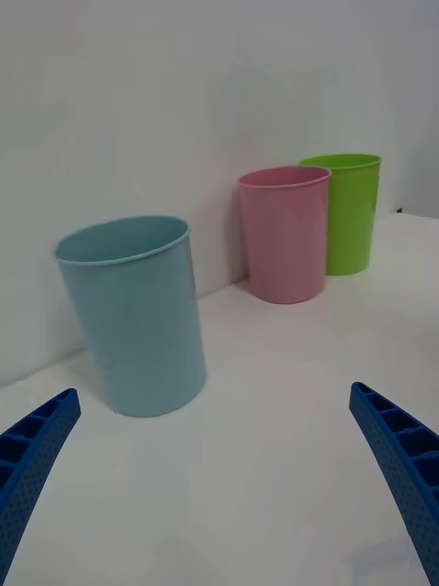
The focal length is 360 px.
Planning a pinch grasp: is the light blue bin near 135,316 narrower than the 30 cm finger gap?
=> yep
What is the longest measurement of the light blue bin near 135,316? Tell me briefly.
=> The object referred to as the light blue bin near 135,316 is roughly 26.7 cm long.
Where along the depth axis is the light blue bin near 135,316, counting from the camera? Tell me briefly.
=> The light blue bin near 135,316 lies at roughly 39.5 cm from the camera.
